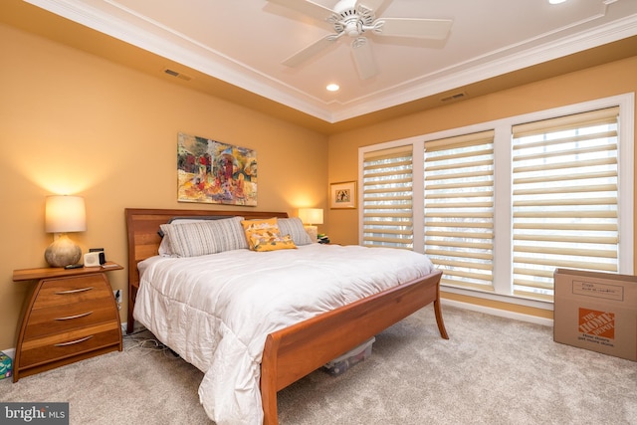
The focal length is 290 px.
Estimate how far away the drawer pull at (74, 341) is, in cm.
209.2
